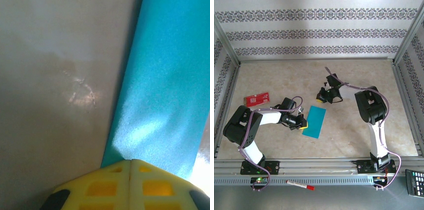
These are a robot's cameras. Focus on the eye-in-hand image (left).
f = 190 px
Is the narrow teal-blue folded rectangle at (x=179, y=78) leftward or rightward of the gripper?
From what I can see, right.
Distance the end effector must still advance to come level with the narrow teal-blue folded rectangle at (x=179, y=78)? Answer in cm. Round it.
About 2 cm.
